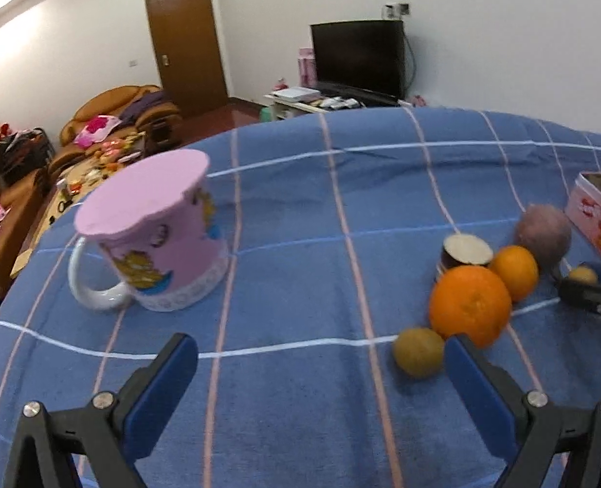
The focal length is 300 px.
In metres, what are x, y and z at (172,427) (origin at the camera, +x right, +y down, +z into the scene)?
(-0.070, 0.096, 0.126)

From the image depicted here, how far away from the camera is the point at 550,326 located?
13.7cm

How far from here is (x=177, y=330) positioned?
0.590 ft

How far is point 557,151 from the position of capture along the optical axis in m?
0.239

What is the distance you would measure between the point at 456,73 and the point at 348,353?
1.501 meters

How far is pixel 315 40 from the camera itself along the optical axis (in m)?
1.654

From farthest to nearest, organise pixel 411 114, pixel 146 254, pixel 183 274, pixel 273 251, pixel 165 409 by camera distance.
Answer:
1. pixel 411 114
2. pixel 273 251
3. pixel 183 274
4. pixel 146 254
5. pixel 165 409

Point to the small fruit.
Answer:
[584,275]

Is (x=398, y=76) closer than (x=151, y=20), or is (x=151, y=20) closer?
(x=398, y=76)

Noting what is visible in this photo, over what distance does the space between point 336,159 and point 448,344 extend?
0.663 feet

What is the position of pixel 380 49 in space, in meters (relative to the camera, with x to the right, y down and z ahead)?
(0.403, -1.032, 1.294)

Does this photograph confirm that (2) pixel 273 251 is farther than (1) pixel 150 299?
Yes

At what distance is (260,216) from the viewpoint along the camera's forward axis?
0.259m

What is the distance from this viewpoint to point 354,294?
18.3 cm

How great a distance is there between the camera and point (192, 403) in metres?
0.138

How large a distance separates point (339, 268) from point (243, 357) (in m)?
0.088

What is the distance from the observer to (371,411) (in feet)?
0.412

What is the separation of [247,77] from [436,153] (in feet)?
11.877
